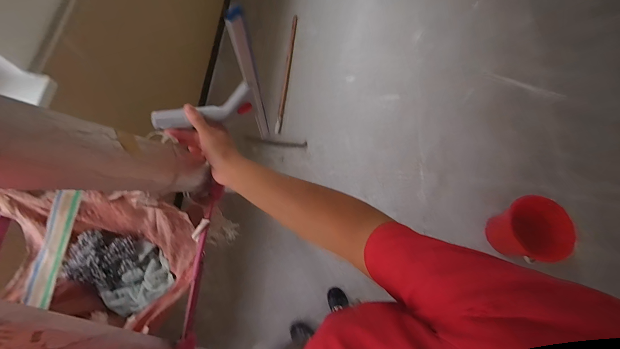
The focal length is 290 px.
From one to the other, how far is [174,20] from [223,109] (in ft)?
4.228

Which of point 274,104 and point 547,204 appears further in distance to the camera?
point 274,104

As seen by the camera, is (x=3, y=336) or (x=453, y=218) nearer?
(x=3, y=336)

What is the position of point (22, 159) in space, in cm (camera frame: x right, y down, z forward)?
(-21.5, -1.2, 21.3)

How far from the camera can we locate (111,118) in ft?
4.394

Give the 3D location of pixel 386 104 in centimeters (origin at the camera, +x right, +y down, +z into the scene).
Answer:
(52.5, -47.9, 195.3)

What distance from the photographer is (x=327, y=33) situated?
2.091m

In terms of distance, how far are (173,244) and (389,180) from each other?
153.5 centimetres

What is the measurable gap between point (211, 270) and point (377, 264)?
129.1 centimetres

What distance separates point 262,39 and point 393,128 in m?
1.298

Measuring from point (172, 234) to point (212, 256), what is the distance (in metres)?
1.025

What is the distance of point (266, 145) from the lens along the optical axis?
5.586ft

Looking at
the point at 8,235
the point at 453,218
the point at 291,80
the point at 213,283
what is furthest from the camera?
the point at 291,80

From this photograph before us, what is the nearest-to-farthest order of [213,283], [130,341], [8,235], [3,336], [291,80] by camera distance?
[3,336] < [130,341] < [8,235] < [213,283] < [291,80]

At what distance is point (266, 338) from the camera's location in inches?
56.00

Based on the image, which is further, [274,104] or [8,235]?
[274,104]

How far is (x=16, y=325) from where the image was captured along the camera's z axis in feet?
0.703

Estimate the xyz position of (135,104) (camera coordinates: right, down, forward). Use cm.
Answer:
(-86.4, -34.6, 141.8)

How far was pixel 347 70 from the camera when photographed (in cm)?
203.9

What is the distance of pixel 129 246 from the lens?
1.881 ft

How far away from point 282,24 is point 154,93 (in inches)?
50.92

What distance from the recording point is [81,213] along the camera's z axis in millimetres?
521

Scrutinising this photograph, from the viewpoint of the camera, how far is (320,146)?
6.006ft
